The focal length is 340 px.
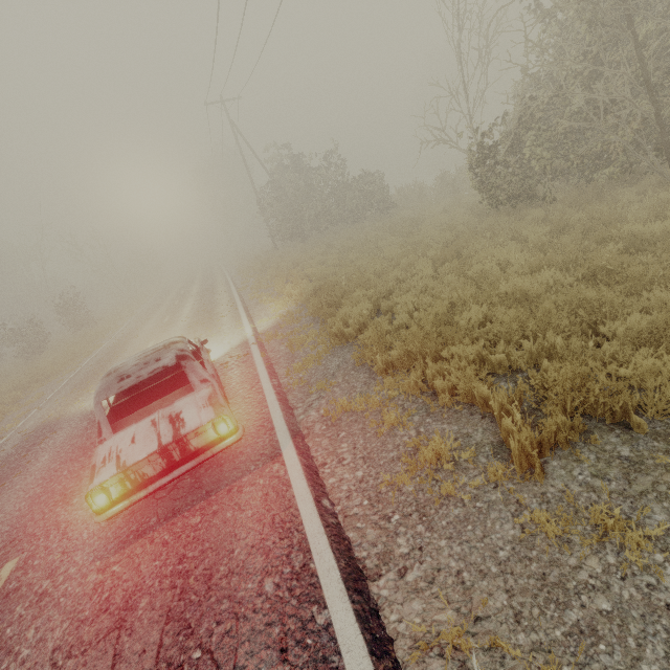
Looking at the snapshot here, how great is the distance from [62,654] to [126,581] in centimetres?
60

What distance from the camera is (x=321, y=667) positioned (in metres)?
2.23

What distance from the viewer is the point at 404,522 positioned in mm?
3104

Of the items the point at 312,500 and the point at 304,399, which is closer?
the point at 312,500

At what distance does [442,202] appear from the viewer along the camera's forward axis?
733 inches

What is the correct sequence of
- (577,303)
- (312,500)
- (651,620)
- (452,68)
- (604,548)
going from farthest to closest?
1. (452,68)
2. (577,303)
3. (312,500)
4. (604,548)
5. (651,620)

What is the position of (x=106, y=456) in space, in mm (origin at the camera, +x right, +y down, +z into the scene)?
(-2655, 1416, 3889)

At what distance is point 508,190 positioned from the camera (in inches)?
413

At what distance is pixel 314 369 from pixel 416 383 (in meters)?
2.37

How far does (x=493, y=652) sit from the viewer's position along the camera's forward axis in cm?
212

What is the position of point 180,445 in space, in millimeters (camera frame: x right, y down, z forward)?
(-1756, 1256, 3809)

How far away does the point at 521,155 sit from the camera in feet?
34.7

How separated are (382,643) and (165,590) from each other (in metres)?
2.06

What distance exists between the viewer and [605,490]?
2738 millimetres

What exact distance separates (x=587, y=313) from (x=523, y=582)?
3728 mm

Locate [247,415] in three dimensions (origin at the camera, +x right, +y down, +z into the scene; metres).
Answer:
(-1.45, 1.33, 5.55)

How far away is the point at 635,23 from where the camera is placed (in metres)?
7.89

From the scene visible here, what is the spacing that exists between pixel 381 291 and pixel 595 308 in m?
4.68

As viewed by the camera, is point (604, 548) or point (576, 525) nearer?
point (604, 548)

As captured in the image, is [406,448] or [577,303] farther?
[577,303]

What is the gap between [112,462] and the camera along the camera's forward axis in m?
3.77

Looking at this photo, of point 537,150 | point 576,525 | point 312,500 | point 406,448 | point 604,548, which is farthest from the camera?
point 537,150

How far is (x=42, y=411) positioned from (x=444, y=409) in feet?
39.5
